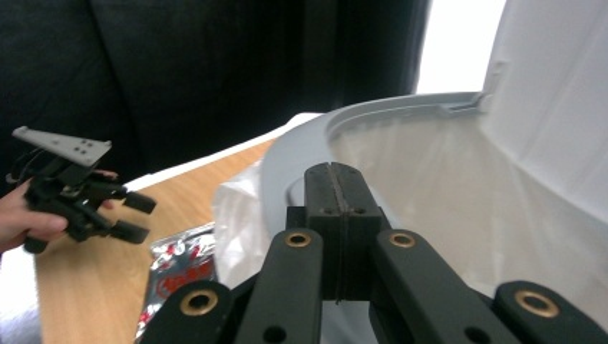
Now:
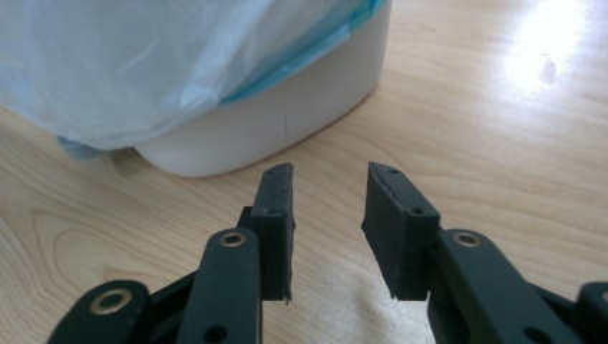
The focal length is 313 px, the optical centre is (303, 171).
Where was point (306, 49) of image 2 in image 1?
out of view
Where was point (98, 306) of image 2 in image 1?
on the gripper
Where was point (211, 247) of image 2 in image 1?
on the gripper
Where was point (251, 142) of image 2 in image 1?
out of view
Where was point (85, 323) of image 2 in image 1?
on the gripper
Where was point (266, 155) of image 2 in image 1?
out of view
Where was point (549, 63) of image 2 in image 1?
out of view
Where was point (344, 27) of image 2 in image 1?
out of view
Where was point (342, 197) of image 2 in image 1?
out of view
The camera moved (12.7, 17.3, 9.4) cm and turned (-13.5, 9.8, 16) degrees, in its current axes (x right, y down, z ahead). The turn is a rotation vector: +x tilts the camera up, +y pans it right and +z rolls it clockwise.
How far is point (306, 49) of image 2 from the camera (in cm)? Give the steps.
Match in image 1: out of view, so can't triangulate
Depth by eye ≈ 12.8 cm
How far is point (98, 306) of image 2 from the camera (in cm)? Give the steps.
Match in image 1: it moves with the camera, so can't triangulate
Depth by eye ≈ 5.5 cm
